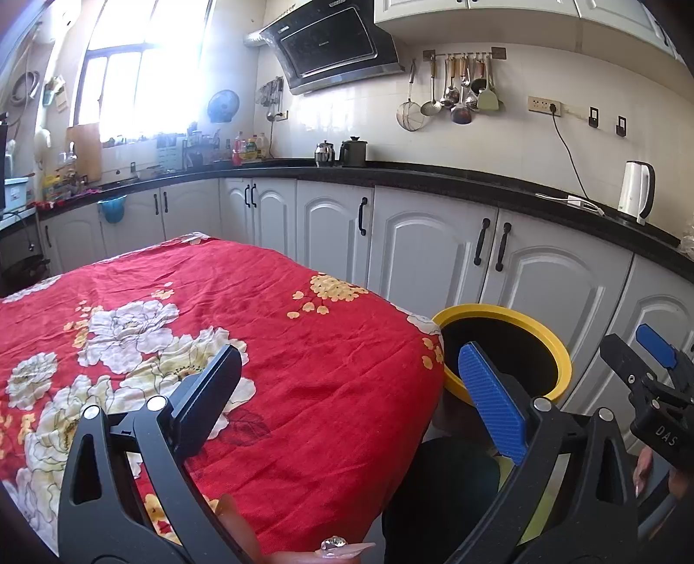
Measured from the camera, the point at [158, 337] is 26.5 centimeters away.
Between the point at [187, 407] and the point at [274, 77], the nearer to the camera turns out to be the point at [187, 407].
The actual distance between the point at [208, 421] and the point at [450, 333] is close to 47.0 centimeters.
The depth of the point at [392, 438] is 19.4 centimeters.
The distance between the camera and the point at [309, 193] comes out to 101.9 centimeters.
